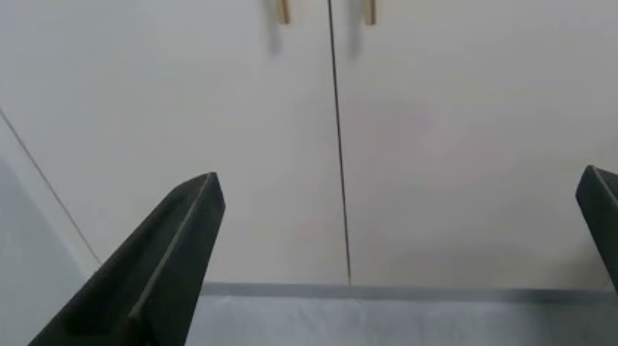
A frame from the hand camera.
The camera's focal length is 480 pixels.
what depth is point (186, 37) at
roughly 489 mm

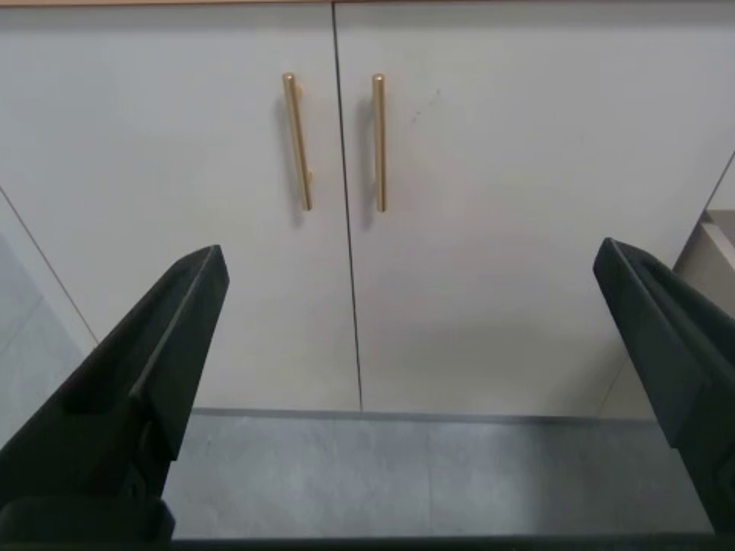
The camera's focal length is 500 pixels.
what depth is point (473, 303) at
roughly 644 mm

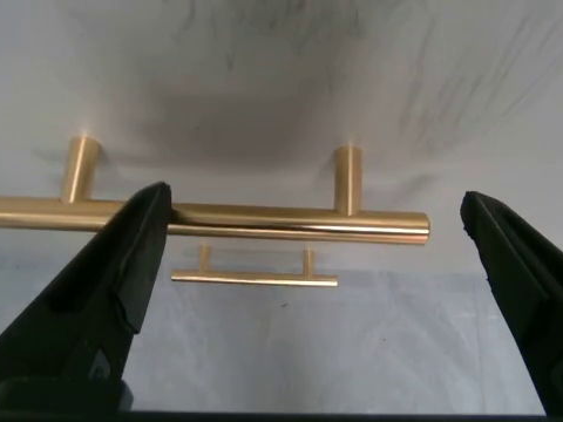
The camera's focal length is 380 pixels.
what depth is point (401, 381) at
roughly 467 mm

